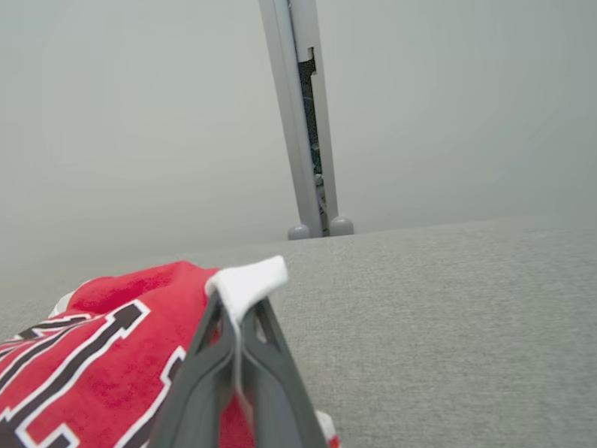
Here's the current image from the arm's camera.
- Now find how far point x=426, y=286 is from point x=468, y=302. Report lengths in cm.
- roughly 3.0 centimeters
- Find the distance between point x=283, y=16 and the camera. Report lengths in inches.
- roughly 20.8 inches
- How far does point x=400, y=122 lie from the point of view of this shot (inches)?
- roughly 23.2 inches
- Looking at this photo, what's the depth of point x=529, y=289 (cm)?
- roughly 25.7 centimeters
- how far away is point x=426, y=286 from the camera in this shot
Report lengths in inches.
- roughly 10.8 inches
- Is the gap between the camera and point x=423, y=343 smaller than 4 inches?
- no
